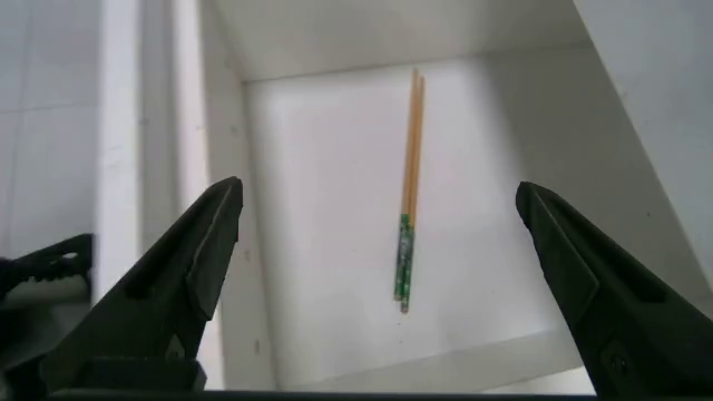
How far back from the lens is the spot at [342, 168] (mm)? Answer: That's 373 millimetres.
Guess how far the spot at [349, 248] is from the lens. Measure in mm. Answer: It's roughly 346 millimetres from the lens.
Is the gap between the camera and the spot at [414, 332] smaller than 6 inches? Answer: no
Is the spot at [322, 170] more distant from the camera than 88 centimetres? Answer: no
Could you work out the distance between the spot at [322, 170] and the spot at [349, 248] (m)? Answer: Close to 0.084 metres.
